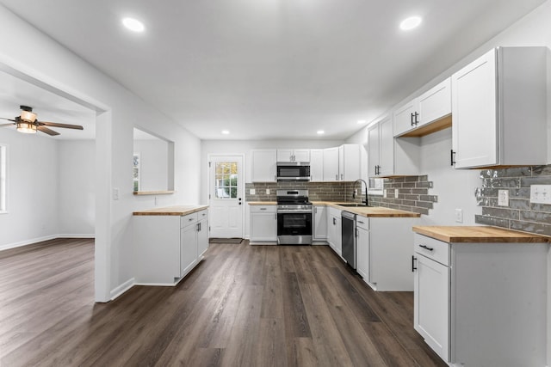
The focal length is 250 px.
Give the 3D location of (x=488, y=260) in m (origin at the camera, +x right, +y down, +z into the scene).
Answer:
(1.37, 0.50, 1.58)

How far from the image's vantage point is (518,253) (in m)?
1.58

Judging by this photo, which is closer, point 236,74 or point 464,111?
point 464,111

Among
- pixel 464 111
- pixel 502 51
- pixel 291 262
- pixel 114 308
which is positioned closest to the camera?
pixel 502 51

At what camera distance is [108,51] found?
2166mm

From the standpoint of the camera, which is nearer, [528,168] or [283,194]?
[528,168]

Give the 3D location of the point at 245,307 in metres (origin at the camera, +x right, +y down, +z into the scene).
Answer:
(-0.29, 1.23, 2.45)

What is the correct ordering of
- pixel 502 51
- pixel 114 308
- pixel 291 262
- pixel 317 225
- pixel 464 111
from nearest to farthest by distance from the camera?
pixel 502 51 → pixel 464 111 → pixel 114 308 → pixel 291 262 → pixel 317 225

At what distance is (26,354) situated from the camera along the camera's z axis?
1.75m

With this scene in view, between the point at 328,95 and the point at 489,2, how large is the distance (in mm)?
1743

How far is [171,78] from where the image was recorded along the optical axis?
2.67 meters

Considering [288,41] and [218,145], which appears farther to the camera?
[218,145]

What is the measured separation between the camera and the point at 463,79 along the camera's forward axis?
1.84 metres

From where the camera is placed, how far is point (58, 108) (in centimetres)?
382

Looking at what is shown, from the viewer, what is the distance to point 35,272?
11.4 ft

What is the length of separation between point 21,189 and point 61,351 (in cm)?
518

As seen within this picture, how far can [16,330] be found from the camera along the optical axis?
2049 mm

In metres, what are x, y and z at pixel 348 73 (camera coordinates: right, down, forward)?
(0.75, -1.14, 2.56)

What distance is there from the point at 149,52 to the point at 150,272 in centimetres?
247

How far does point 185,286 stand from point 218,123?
2.77 meters

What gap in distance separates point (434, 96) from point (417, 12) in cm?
84

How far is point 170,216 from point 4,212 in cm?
433

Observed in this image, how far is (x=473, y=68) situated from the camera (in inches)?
68.4
